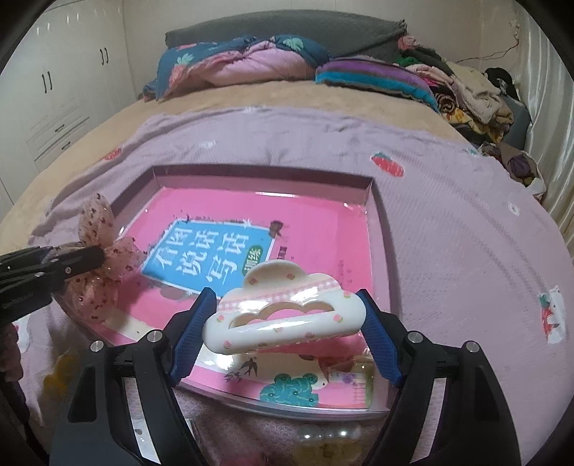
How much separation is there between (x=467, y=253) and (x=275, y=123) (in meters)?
0.412

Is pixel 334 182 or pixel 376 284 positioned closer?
pixel 376 284

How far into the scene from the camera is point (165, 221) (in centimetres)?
23.7

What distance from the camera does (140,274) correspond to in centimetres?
18.2

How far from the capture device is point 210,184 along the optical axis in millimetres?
273

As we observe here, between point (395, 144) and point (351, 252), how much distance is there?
0.971 feet

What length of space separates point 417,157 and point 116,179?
1.782 feet

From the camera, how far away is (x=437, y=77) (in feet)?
2.878

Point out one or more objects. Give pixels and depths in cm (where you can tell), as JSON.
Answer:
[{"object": "tray", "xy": [356, 239], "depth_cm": 21.3}, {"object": "glossy cloud-shaped hair clip", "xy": [283, 312]}]

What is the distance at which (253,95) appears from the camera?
703mm

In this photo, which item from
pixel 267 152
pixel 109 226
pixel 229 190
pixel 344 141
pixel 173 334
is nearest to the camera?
pixel 173 334

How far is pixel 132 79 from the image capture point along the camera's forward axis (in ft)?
5.501

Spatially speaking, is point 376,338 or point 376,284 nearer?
point 376,338

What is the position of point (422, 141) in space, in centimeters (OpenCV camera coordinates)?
(30.8, -21.2, 39.4)

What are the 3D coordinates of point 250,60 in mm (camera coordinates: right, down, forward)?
(-186, -932, 883)

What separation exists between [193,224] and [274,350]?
6.29 inches

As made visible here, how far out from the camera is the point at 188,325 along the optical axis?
0.258 feet

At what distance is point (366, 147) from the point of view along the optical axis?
34.6 centimetres
